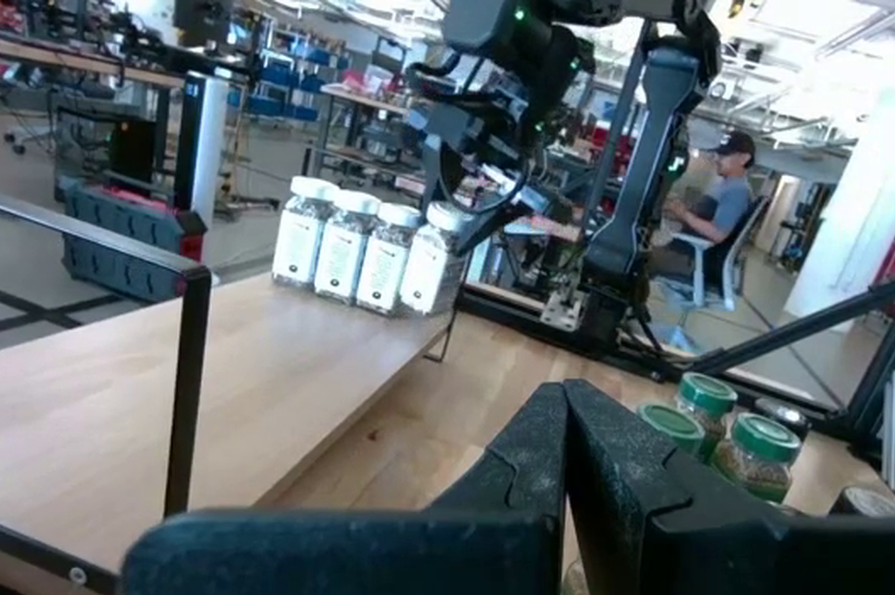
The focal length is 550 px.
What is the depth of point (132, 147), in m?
3.039
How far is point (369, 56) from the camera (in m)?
3.936
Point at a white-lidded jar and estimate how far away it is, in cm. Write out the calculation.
Pixel: (347, 229)
Opposite edges: (329, 297), (359, 191)
Span in pixels = √((359 − 329)² + (297 − 191)²) = 110 px
True span ≈ 11.0 cm
Depth = focal length × true span ÷ span in pixels = 550 × 11.0 ÷ 110 = 55.0 cm
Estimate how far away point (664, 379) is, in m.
0.752
